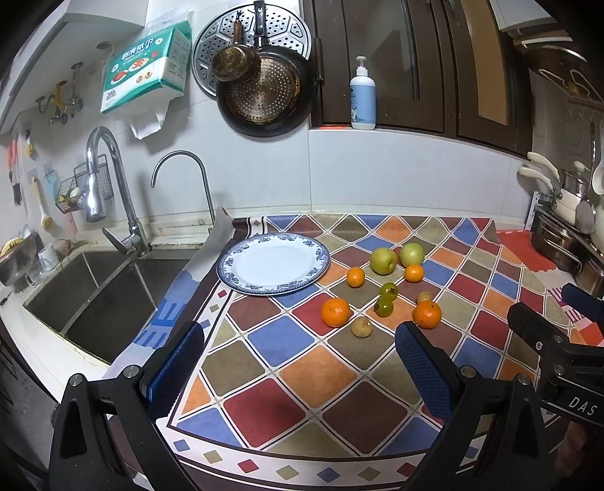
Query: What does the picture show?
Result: It shows a kitchen counter with a plate and scattered fruit on a patterned cloth, next to a sink, with black robot arms in the foreground.
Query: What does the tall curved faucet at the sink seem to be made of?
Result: It seems to be made of shiny metal.
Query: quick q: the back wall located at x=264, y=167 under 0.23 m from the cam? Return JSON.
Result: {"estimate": false}
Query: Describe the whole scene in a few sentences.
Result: This is a kitchen counter covered with a colorful diamond-patterned cloth, with a blue and white plate and several orange and green fruits on it. A sink with faucets is on the left, and pans hang on the white wall behind. Black robot arms reach in from the bottom and right edges.
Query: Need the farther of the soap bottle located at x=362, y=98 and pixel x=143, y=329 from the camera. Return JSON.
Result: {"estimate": "soap bottle located at x=362, y=98"}
